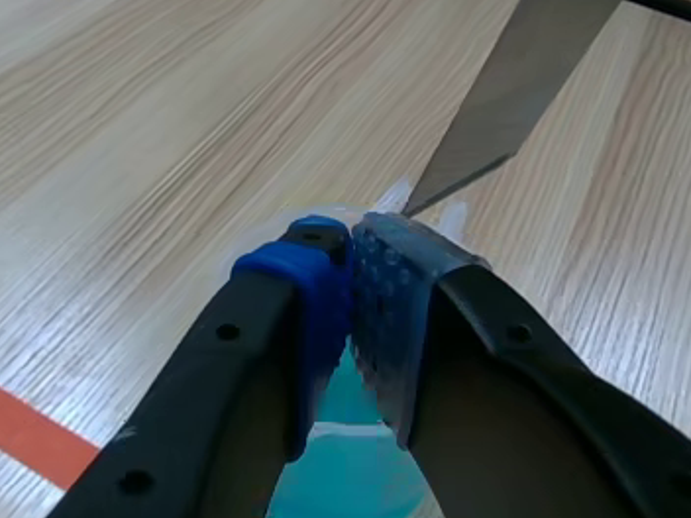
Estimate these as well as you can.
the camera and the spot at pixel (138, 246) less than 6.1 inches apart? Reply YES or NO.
NO

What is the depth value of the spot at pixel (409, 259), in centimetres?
Its depth is about 10.7 centimetres.

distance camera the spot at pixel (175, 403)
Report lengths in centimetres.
Estimated at 7.9 centimetres.

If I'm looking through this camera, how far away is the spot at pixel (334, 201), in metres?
0.407 metres.

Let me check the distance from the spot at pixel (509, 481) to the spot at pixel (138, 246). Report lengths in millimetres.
Best guess: 299 millimetres.

